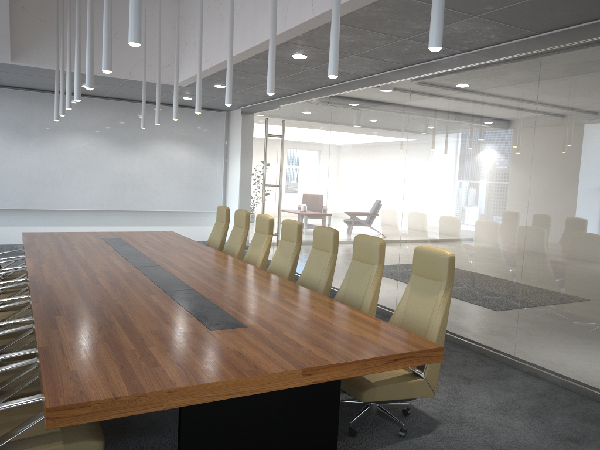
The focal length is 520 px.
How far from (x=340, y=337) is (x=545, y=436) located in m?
2.02

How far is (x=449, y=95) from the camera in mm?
6443

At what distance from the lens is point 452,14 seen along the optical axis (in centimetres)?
481

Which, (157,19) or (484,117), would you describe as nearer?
(484,117)

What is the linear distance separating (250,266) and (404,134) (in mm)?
2950

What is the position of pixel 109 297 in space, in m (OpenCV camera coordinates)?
(-1.52, 0.58, 4.16)

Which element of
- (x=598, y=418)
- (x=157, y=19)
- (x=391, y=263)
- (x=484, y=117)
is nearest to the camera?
(x=598, y=418)

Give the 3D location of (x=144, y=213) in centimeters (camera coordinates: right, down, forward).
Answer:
(-372, -27, 1241)

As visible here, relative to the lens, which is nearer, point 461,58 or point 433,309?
point 433,309

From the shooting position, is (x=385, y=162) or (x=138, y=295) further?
(x=385, y=162)

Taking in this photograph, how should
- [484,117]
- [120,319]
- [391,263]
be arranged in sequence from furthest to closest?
[391,263] > [484,117] > [120,319]

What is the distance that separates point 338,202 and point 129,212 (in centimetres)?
591

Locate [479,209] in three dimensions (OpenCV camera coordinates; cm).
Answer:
(208, -18, 603)

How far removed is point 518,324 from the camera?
18.3ft

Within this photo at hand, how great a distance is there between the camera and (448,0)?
4453 mm

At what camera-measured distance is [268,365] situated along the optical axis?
2.85m

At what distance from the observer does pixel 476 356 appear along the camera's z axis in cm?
592

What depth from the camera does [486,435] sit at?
4055 millimetres

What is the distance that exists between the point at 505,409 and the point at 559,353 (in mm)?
1049

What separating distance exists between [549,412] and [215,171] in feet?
32.5

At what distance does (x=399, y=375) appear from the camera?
3996mm

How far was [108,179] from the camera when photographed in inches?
463

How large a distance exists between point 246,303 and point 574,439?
2.78 metres
